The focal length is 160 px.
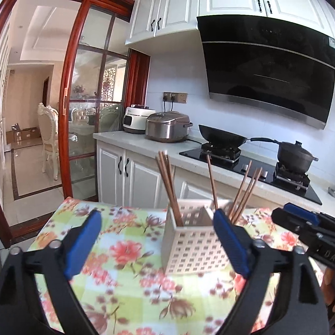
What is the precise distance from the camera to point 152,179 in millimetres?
925

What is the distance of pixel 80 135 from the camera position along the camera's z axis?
123.0cm

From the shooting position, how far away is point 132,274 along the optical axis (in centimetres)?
26.5

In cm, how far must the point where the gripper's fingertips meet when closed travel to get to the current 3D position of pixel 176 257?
17.0

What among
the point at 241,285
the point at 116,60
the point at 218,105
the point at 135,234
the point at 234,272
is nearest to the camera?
the point at 241,285

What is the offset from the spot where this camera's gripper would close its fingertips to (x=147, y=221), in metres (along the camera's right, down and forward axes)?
(-0.050, 0.119, 0.310)

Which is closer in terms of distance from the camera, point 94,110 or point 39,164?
point 94,110

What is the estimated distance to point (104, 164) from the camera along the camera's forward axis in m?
1.197

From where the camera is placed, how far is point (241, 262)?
0.070m

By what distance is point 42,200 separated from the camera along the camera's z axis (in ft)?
4.626

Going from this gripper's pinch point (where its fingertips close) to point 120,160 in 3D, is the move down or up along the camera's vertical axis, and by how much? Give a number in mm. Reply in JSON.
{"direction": "up", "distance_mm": 89}

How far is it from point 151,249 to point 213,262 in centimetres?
15.1

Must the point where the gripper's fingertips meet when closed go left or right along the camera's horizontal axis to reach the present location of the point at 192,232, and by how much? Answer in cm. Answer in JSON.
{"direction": "right", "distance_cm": 4.8}

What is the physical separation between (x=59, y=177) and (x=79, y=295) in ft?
7.564

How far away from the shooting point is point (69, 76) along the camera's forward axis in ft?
2.957

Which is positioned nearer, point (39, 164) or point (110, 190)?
point (110, 190)

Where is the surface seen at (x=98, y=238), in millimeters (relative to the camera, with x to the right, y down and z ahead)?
(-167, 177, 340)

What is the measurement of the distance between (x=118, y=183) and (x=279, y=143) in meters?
1.090

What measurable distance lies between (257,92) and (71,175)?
1.618 meters

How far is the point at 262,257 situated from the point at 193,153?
837 millimetres

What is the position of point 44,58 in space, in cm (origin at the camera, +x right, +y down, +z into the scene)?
(-325.0, -298.8, 253.0)

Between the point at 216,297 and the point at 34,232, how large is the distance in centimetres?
153.3

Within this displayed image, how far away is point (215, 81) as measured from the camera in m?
0.966

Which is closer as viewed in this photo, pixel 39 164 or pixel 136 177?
pixel 136 177

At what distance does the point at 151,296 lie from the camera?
22.2cm

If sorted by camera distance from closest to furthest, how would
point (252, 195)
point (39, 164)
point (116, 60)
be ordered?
point (252, 195) → point (116, 60) → point (39, 164)

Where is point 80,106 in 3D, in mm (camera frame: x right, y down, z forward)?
(-736, -527, 1135)
